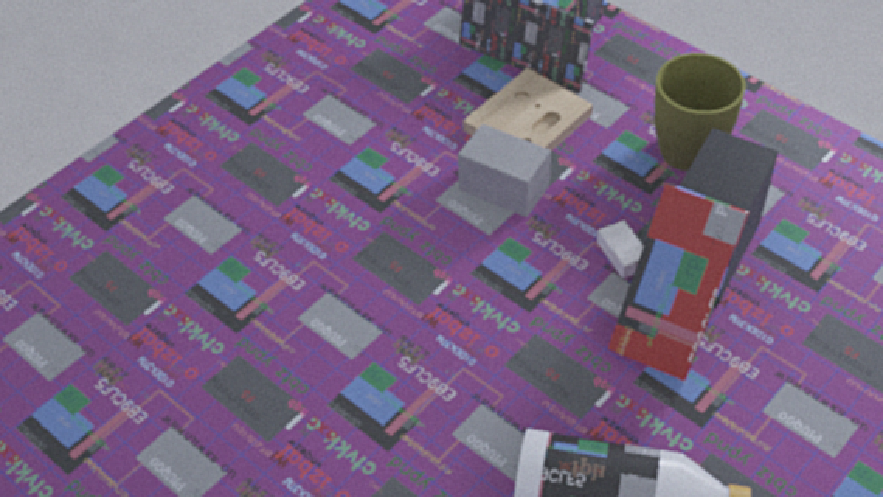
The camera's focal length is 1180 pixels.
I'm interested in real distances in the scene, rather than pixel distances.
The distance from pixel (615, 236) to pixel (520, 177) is 8.8cm.
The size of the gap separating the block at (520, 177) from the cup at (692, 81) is 9.2cm.
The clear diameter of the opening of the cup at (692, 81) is 6.5cm.
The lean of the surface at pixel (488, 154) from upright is 90°.
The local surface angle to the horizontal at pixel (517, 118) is 0°.
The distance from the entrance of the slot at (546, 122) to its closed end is 0.7cm.
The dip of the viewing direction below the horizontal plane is 50°.
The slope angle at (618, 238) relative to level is 1°.
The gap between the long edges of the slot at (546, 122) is 1.5cm.
